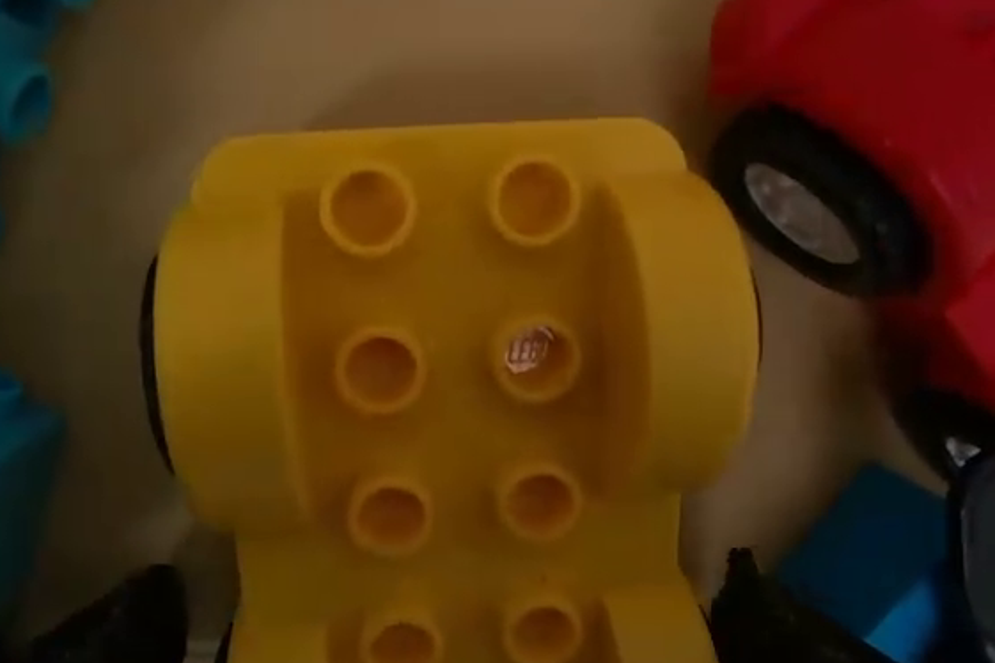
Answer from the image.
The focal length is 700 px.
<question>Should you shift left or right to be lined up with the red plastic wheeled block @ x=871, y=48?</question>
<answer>right</answer>
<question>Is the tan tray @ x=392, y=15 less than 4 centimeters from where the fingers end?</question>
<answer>No</answer>
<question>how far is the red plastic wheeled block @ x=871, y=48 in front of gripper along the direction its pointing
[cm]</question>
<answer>0.9</answer>
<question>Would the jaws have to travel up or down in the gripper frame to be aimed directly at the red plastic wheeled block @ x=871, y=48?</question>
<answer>up</answer>
